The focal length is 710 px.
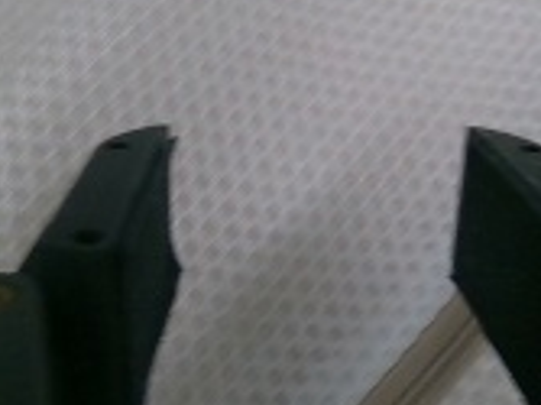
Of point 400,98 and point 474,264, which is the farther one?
point 400,98

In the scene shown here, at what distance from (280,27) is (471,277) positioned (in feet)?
0.28

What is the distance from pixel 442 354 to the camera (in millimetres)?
152

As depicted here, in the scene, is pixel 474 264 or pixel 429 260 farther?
pixel 429 260

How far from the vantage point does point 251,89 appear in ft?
0.53

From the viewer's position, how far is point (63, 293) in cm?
7.8

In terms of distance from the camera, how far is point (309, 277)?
15.4cm

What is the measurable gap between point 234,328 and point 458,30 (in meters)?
0.09

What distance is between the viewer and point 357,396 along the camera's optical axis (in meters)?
0.15

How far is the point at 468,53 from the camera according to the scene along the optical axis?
6.62 inches

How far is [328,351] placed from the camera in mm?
151

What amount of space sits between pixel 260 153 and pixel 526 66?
0.224 ft

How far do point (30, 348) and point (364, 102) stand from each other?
0.11 meters

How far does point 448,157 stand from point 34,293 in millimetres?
112

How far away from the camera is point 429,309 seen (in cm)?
15.5

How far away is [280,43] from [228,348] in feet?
0.23

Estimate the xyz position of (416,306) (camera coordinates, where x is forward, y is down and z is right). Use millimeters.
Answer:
(155, 23, 32)

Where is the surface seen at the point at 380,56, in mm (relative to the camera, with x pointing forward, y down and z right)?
(166, -35, 26)

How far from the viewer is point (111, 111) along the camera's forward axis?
0.520ft

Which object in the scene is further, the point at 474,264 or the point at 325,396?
the point at 325,396

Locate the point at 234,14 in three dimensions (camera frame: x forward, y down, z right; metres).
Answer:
(0.165, -0.044, -0.008)
